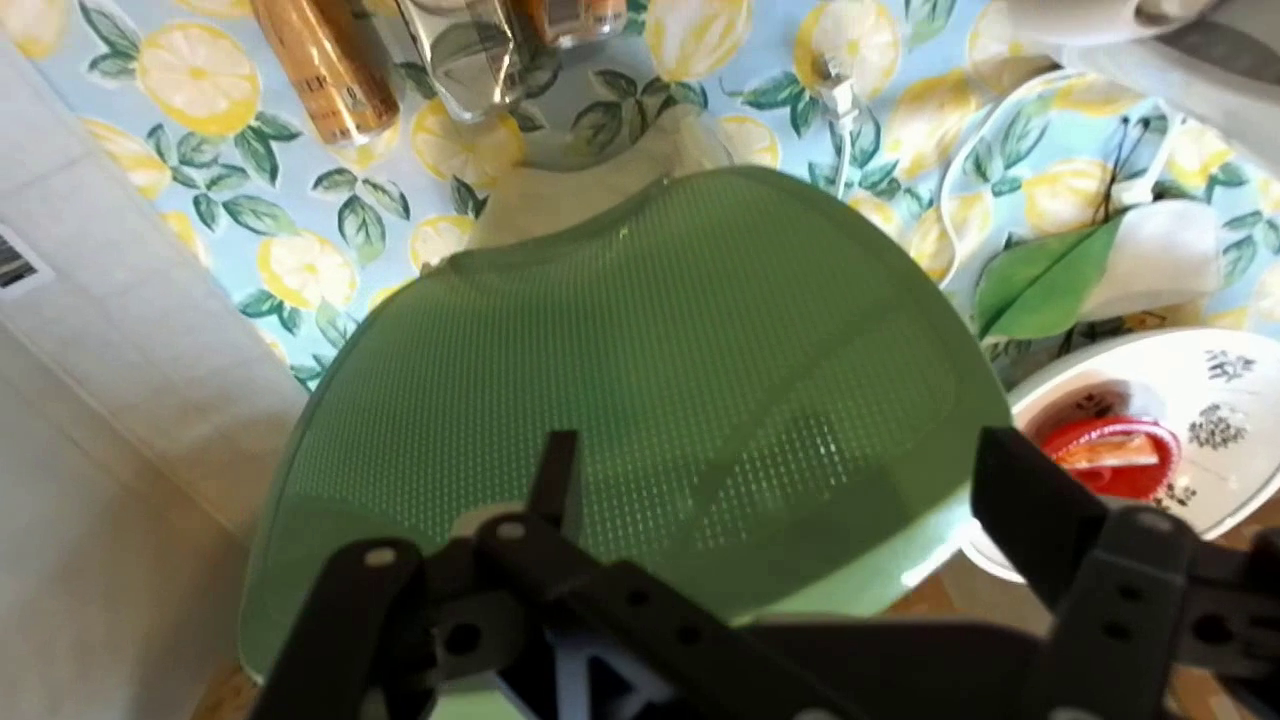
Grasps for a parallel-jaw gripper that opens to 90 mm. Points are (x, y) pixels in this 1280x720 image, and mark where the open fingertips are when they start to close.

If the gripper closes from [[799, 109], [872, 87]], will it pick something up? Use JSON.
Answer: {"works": true}

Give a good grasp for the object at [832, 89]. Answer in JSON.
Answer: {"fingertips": [[815, 122], [865, 96]]}

